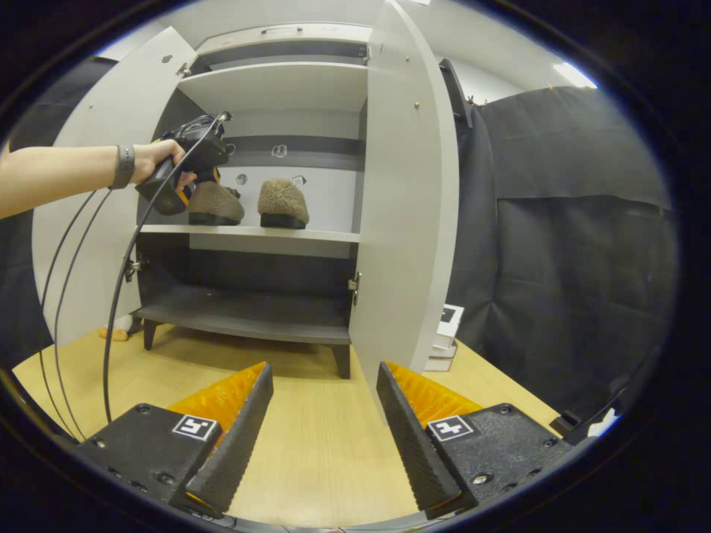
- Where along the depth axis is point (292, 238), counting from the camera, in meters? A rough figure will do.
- 0.61 meters or so.
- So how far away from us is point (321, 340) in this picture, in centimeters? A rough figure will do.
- Maybe 37 centimeters.
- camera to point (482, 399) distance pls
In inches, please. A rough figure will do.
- It's about 15 inches away.
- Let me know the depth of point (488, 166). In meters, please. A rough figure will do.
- It's roughly 0.95 meters from the lens.
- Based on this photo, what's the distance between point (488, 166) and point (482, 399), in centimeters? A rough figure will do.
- 111 centimeters or so.
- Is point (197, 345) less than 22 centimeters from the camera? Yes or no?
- no
